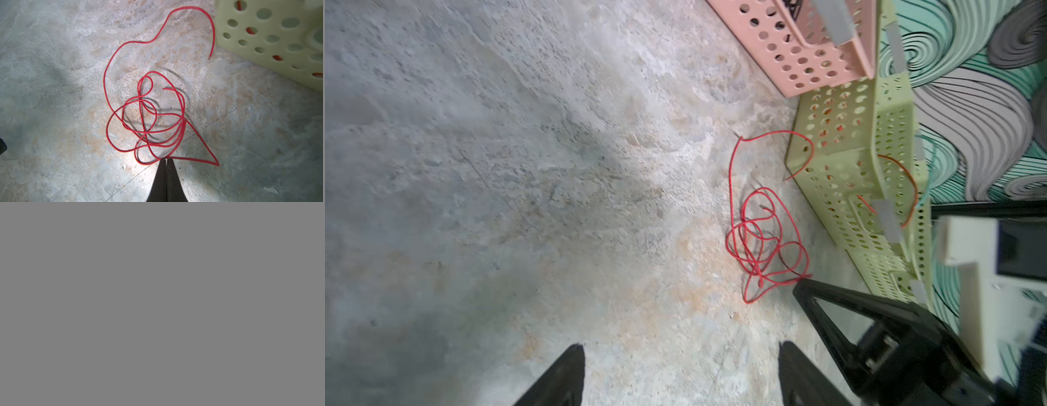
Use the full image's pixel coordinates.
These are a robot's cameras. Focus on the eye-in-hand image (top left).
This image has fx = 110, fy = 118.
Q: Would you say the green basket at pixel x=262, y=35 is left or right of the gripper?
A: right
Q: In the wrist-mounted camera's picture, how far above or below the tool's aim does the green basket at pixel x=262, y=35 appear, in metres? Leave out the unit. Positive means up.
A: +0.090
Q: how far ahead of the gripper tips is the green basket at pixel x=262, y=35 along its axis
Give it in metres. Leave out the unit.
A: 0.029
